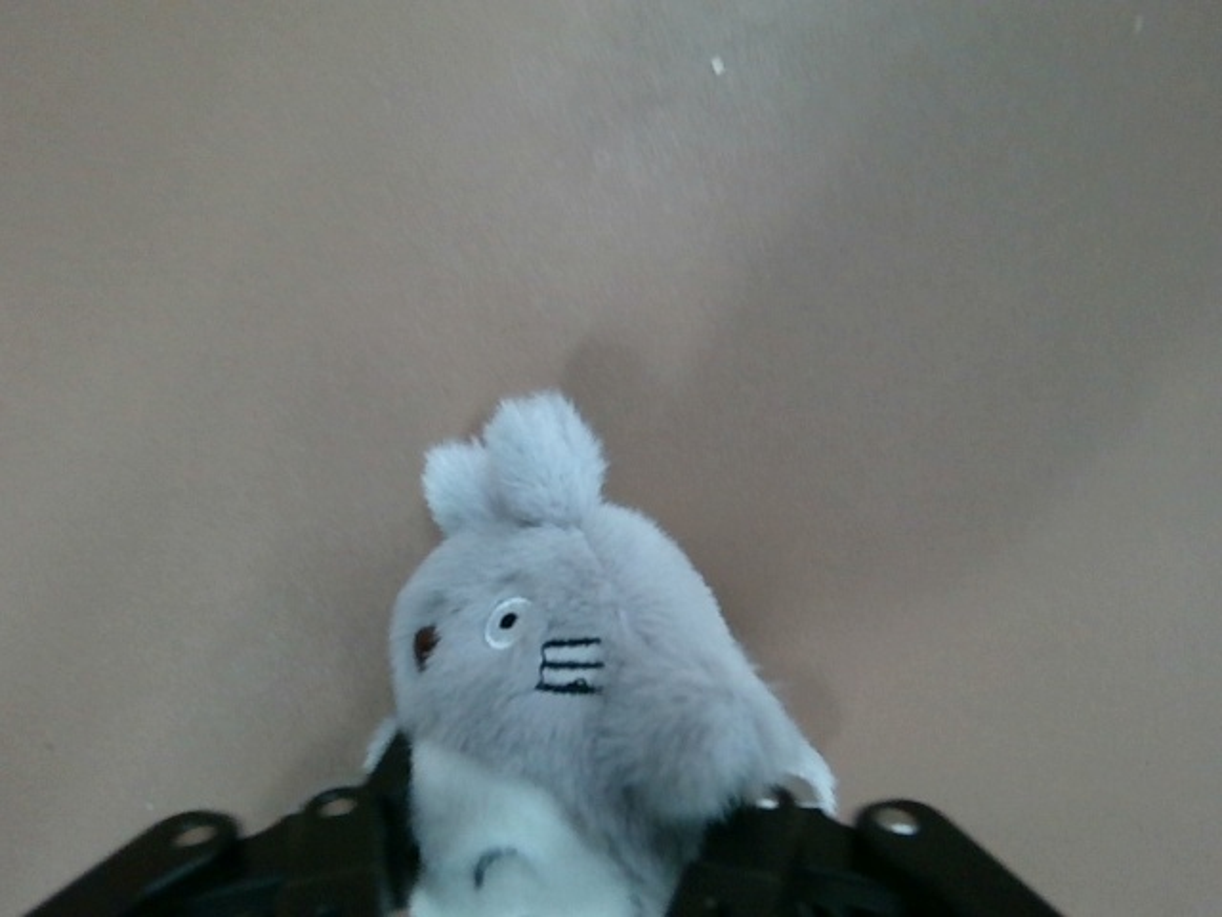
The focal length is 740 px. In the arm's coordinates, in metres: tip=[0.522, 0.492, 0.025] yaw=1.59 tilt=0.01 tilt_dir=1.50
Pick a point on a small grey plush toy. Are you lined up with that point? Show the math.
Small grey plush toy: at (573, 688)
Going straight down, the gripper lands at: (566, 730)
Offset right in the picture ≈ 0.003 m
Offset up in the picture ≈ 0.026 m
Picture right, in the arm's axes = (cos(yaw), sin(yaw)) = (cos(1.59), sin(1.59)) = (-0.019, 1.000)
Picture up, in the arm's axes = (-sin(yaw), cos(yaw)) = (-1.000, -0.019)
Move = offset right · picture right + offset up · picture up = 0.003 · (-0.019, 1.000) + 0.026 · (-1.000, -0.019) = (-0.026, 0.003) m
New position = tip + move = (0.522, 0.492) + (-0.026, 0.003) = (0.496, 0.495) m
Distance to move = √((-0.026)² + 0.003²) = 0.026 m
Lined up (within 0.02 m)? 0.026 ≥ 0.02, so no
